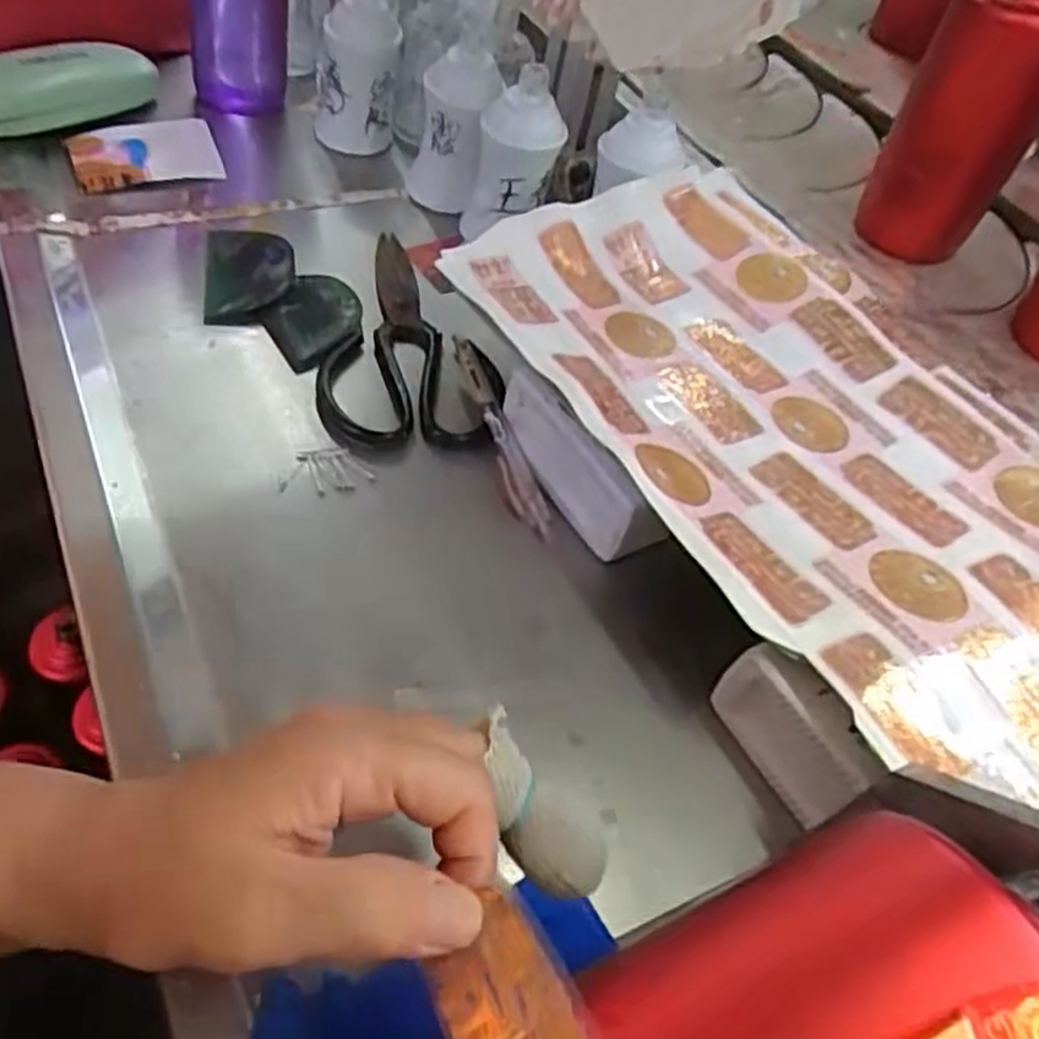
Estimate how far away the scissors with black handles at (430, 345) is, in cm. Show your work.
Endpoints: (392, 233), (392, 452)
Actual size ~ 13.3 cm
Apparent size = 452 - 233 = 219 px
Focal length ~ 880 px
Distance from the camera = focal length * actual size / apparent size = 880 * 13.3 / 219 = 53.4 cm
